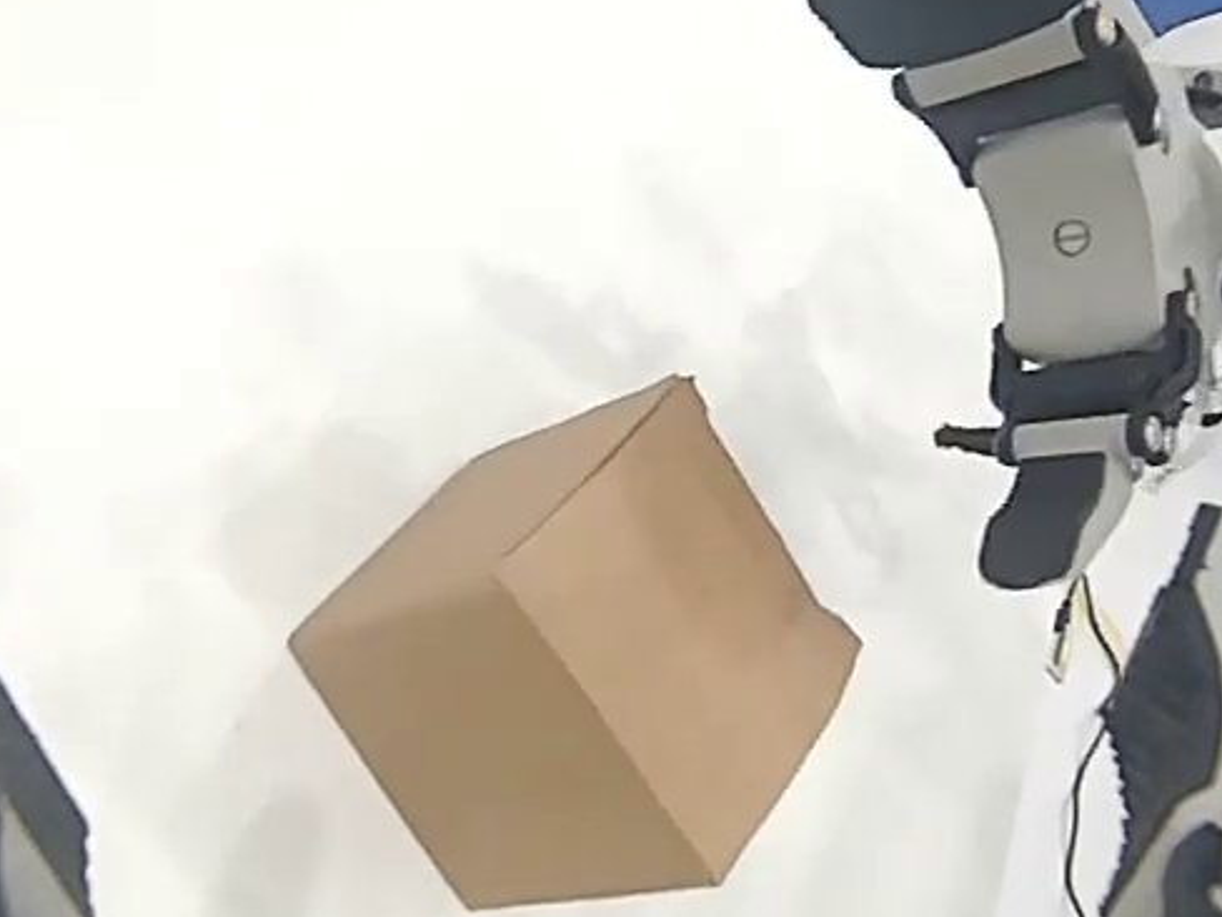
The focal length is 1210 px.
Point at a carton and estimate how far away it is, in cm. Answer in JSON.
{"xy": [582, 682], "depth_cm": 23.3}
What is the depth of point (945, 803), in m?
0.46
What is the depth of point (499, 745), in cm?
25.3
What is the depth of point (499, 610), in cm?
23.2
